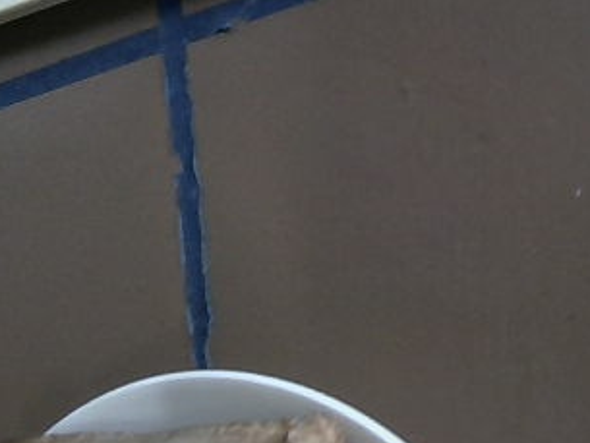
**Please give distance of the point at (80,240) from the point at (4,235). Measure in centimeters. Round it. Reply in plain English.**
Straight line: 3 cm.

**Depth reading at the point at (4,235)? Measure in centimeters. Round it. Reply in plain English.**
32 cm, roughly.

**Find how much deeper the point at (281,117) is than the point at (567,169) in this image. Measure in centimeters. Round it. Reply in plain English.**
Close to 4 cm.

